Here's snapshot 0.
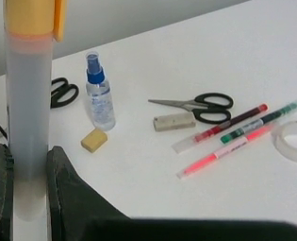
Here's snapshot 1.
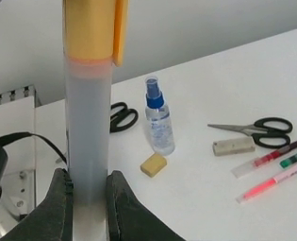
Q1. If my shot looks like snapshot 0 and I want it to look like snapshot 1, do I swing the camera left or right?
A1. left

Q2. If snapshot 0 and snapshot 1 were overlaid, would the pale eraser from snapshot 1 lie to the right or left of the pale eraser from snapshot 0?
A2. right

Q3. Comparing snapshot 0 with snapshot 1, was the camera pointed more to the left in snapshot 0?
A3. no

